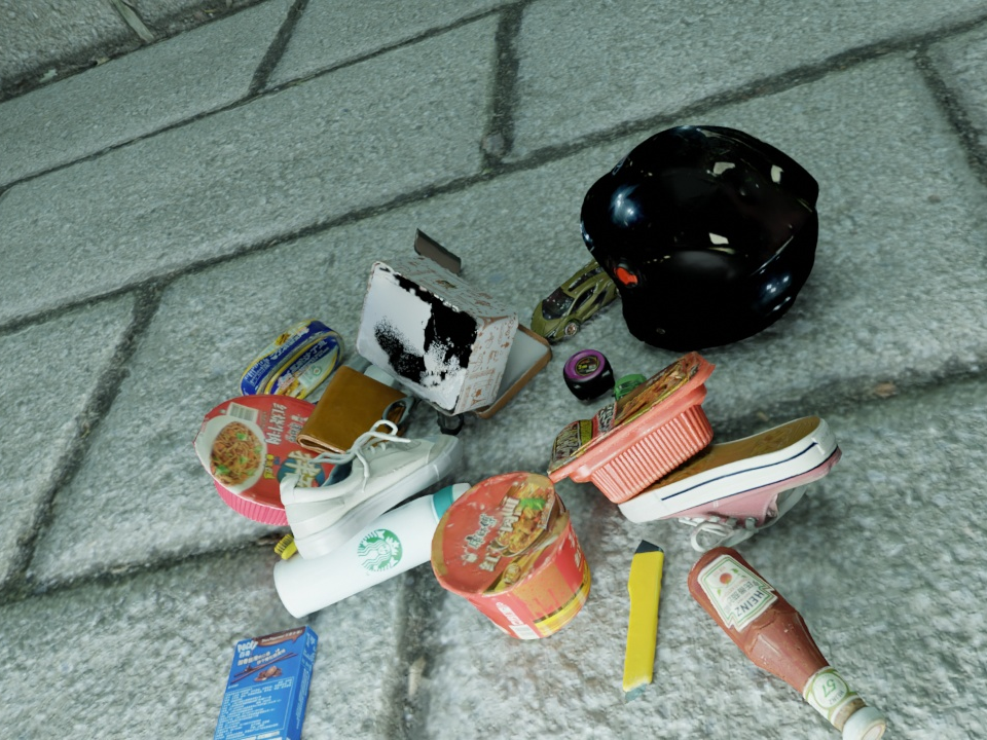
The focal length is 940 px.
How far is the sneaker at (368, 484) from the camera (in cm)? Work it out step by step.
Opposite edges: (294, 539), (458, 438)
Real size across the line of sight ≈ 20.7 cm
Size in pixels = √((458 - 294)² + (539 - 438)²) = 193 px
Distance = focal length × real size / size in pixels = 940 × 20.7 / 193 = 100.8 cm
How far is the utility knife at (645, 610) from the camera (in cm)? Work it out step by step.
Opposite edges: (649, 542), (634, 698)
Real size across the line of sight ≈ 14.4 cm
Size in pixels = √((649 - 634)² + (698 - 542)²) = 157 px
Distance = focal length × real size / size in pixels = 940 × 14.4 / 157 = 86.2 cm
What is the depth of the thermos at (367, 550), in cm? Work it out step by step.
Opposite edges: (273, 578), (469, 488)
Real size across the line of sight ≈ 22.9 cm
Size in pixels = √((469 - 273)² + (578 - 488)²) = 216 px
Distance = focal length × real size / size in pixels = 940 × 22.9 / 216 = 99.7 cm
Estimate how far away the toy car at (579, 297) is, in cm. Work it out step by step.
Opposite edges: (538, 334), (608, 275)
Real size across the line of sight ≈ 11.7 cm
Size in pixels = √((608 - 538)² + (334 - 275)²) = 92 px
Distance = focal length × real size / size in pixels = 940 × 11.7 / 92 = 119.5 cm
